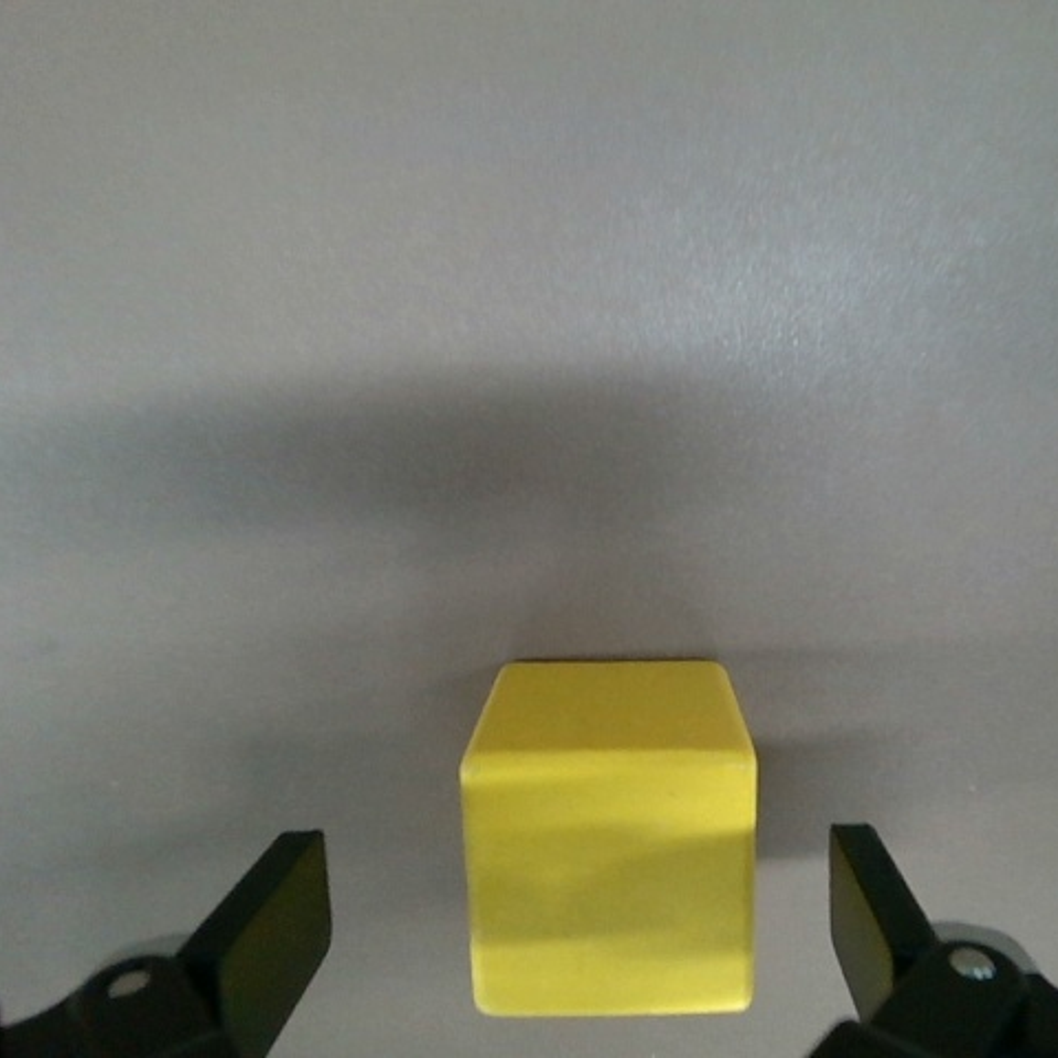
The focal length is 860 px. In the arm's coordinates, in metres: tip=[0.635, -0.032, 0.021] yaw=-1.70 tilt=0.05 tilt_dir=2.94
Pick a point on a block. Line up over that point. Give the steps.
Block: pixel (609, 865)
Spot straight below the gripper: (579, 842)
Gap right in the image ~ 0.006 m
Gap up in the image ~ 0.006 m, after correcting for the viewing angle (in raw pixels, the point is below the landing spot)
Image right, in the arm's axes = (cos(yaw), sin(yaw)) = (cos(-1.70), sin(-1.70)) = (-0.129, -0.992)
Image up, in the arm's axes = (-sin(yaw), cos(yaw)) = (0.992, -0.129)
Move = gap right * image right + gap up * image up = 0.006 * (-0.129, -0.992) + 0.006 * (0.992, -0.129) = (0.005, -0.007) m
Goal = tip + move = (0.635, -0.032) + (0.005, -0.007) = (0.640, -0.039) m
Distance to move = sqrt(0.005**2 + (-0.007)**2) = 0.009 m
Lined up before the move (within 0.02 m)? 0.009 < 0.02, so yes
